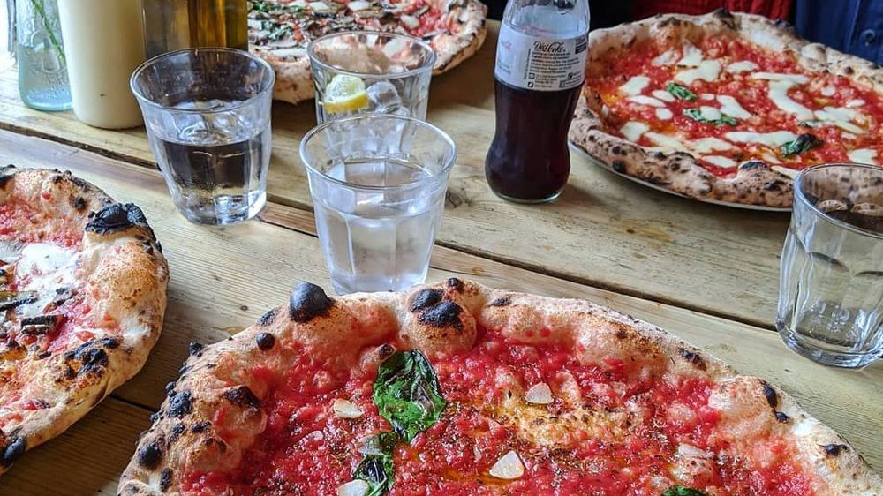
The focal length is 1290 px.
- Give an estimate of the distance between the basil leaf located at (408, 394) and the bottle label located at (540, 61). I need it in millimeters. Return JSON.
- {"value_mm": 222}
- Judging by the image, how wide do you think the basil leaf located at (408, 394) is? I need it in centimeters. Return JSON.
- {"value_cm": 3.2}
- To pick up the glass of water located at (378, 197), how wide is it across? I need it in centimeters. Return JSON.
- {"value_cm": 7.2}
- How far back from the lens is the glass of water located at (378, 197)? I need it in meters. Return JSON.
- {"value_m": 0.684}
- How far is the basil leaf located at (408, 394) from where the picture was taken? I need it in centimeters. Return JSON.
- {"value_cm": 63.3}
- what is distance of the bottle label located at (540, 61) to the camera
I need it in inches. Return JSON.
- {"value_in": 29.3}
